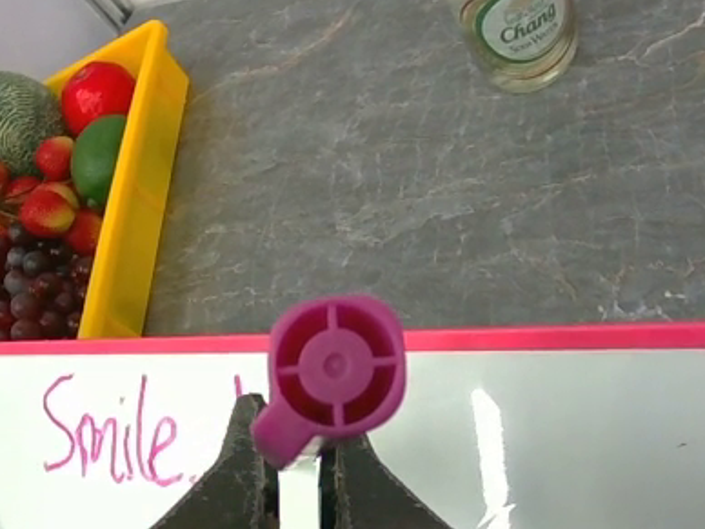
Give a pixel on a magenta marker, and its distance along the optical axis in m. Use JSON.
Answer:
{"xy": [333, 369], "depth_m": 0.090}

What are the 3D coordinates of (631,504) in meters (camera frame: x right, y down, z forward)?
(0.064, 0.055, 0.162)

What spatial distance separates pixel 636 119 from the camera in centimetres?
41.8

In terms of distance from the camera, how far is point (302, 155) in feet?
1.783

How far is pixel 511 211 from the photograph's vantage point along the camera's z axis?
424mm

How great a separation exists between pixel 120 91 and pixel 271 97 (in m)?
0.143

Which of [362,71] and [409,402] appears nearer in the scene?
[409,402]

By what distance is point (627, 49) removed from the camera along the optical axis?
448 millimetres

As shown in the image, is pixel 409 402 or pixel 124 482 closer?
pixel 409 402

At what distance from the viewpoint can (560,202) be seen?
412mm

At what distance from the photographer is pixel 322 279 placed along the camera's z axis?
0.467m

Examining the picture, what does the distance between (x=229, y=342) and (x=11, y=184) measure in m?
0.461

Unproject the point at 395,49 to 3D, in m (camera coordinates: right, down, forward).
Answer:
(0.032, -0.162, 0.558)

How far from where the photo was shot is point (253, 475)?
108 millimetres

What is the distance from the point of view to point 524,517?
0.571ft

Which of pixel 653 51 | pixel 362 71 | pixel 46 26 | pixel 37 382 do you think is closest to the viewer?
pixel 37 382

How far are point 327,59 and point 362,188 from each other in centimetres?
15.3

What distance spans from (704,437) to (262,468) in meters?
0.101
